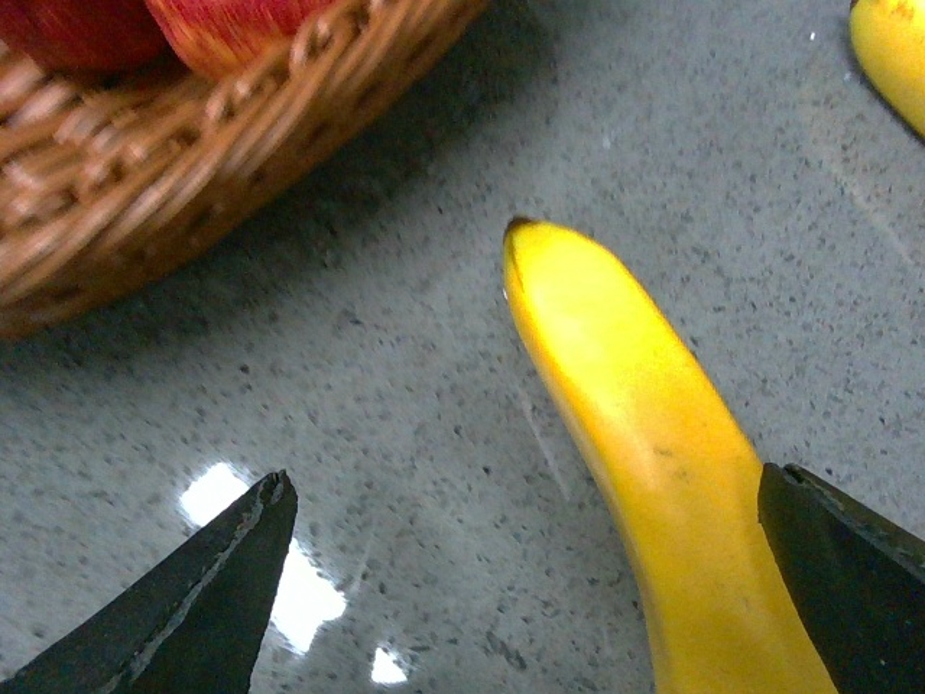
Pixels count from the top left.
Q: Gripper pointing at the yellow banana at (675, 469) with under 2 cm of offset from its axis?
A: no
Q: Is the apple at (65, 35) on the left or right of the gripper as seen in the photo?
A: Left, as far as I can tell.
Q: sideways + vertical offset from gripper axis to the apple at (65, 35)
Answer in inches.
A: It's 5 in to the left and 3 in up.
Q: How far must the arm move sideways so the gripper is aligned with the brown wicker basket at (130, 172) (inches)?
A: Should be 3 in to the left.
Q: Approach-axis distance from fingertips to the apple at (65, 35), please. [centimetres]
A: The apple at (65, 35) is 10 cm ahead.
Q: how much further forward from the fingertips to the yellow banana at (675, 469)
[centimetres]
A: Close to 2 cm.
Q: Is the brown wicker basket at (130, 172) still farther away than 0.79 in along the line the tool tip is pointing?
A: yes
